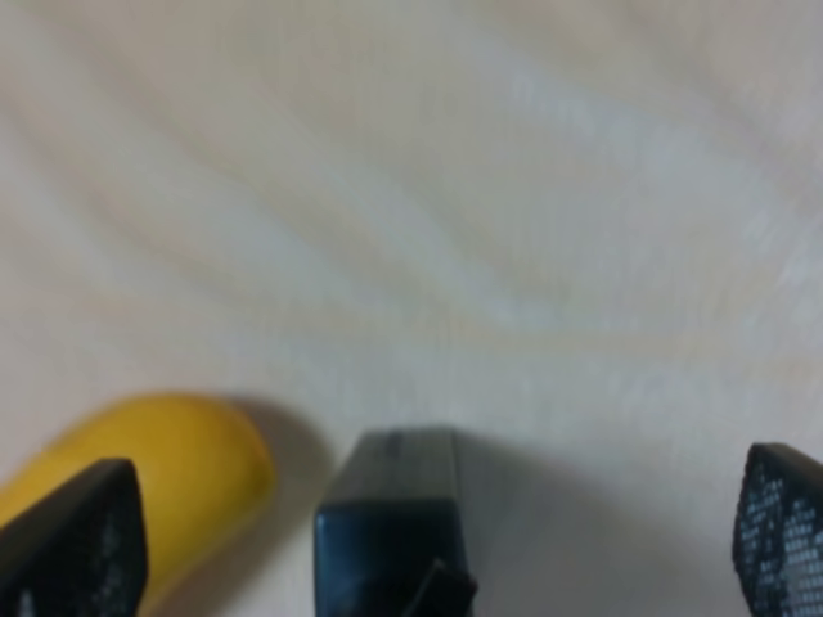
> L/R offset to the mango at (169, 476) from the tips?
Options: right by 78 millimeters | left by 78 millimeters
left by 78 millimeters
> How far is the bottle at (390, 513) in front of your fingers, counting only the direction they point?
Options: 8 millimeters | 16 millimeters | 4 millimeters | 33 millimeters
33 millimeters
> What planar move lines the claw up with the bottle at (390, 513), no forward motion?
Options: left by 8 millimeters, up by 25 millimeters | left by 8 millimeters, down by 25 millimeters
left by 8 millimeters, down by 25 millimeters
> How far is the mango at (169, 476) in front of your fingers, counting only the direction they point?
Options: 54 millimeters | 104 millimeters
104 millimeters
